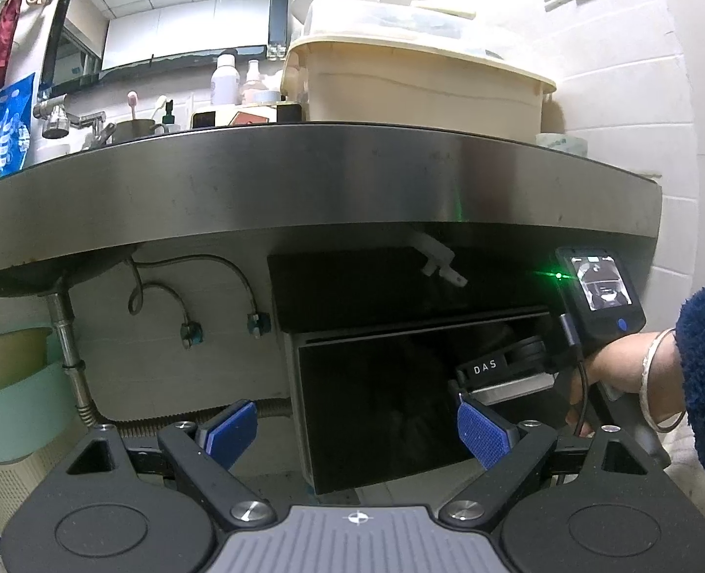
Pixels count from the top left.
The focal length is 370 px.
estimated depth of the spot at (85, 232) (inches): 8.3
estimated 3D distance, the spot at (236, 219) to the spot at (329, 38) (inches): 12.2
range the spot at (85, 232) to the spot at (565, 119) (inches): 26.4
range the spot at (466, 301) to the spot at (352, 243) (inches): 16.7
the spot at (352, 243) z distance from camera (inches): 31.6
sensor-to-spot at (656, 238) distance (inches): 14.4
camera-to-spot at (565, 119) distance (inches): 19.7
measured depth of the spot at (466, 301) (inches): 16.4
